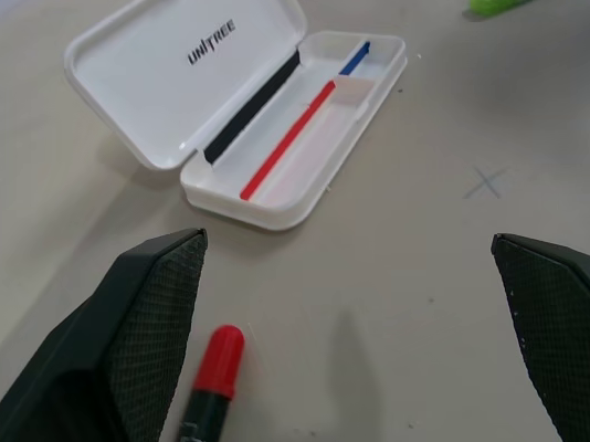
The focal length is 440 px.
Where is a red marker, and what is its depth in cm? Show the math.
Position in the image: (213, 390)
Edges: (190, 400), (225, 411)
Size in pixels = sqrt((225 - 190)**2 + (411 - 400)**2) = 37 px
Actual size ~ 1.6 cm
Depth = focal length * actual size / size in pixels = 440 * 1.6 / 37 = 19.0 cm
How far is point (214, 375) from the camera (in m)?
0.194
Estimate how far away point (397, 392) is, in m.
0.183
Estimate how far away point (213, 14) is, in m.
0.274
